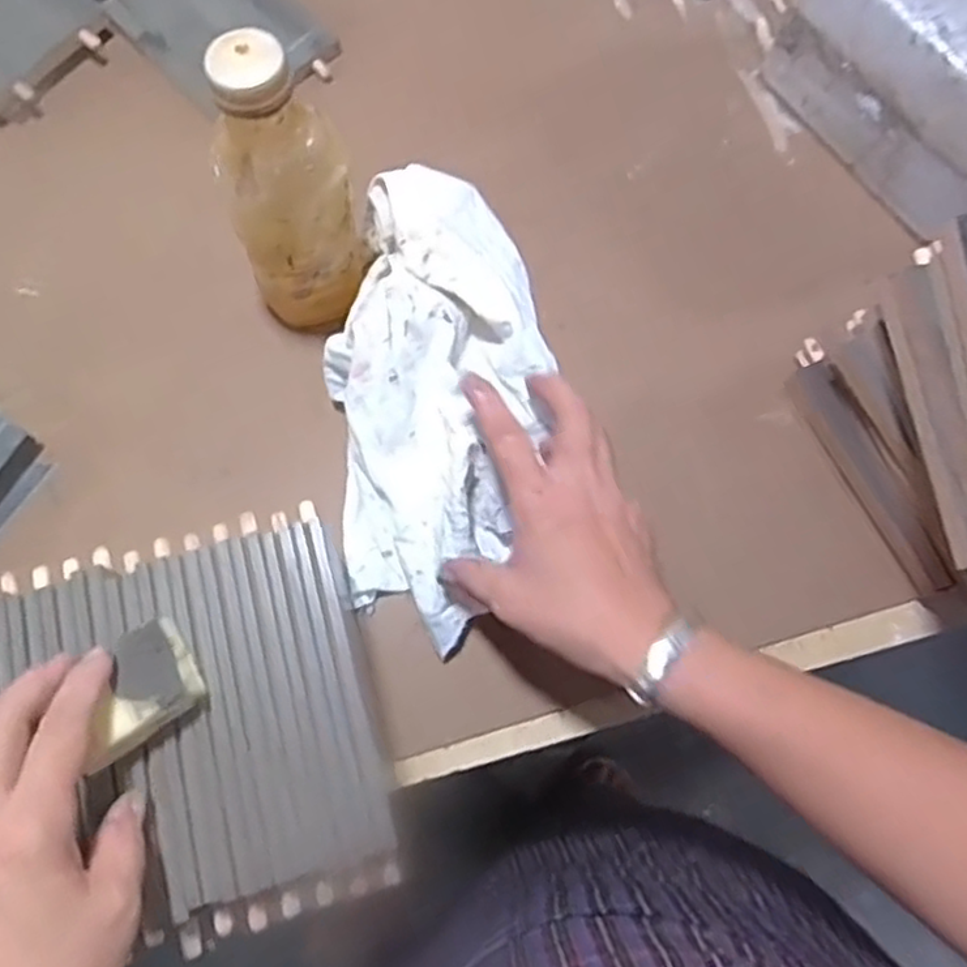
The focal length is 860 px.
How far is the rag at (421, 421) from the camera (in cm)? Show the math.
Endpoints: (476, 187), (363, 607)
Actual size ≈ 26.5 cm
Apparent size = √((476 - 363)² + (607 - 187)²) = 435 px
Distance from the camera = focal length × actual size / apparent size = 860 × 26.5 / 435 = 52.4 cm
